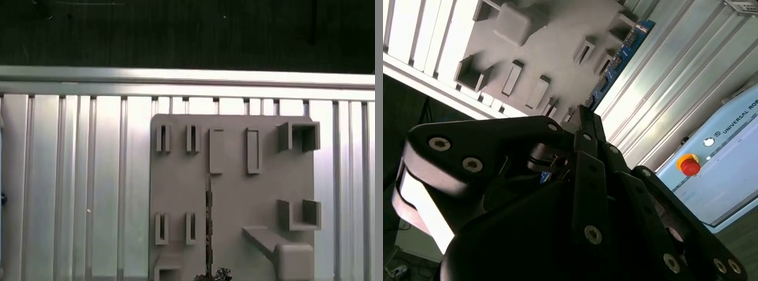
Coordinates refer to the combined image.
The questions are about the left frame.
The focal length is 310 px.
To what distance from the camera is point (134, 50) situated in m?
1.236

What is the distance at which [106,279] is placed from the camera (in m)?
0.370

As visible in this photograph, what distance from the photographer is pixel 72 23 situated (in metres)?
1.242

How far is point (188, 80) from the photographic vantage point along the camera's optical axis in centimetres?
40.2

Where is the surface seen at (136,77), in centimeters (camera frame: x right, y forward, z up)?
(-6.6, 40.0, 8.1)

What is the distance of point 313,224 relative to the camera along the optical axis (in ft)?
1.136

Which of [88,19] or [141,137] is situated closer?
[141,137]

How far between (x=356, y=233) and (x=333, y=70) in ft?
3.433

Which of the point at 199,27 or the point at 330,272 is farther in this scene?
the point at 199,27

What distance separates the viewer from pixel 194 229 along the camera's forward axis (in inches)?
13.84

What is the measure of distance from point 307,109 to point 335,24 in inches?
43.17

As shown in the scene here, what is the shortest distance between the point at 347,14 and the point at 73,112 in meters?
1.323

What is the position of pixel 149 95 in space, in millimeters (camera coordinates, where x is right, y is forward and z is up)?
(-49, 399, 58)

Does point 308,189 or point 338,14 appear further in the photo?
point 338,14

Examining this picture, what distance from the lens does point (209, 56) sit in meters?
1.246

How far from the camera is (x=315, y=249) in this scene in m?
0.380

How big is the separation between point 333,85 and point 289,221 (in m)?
0.197
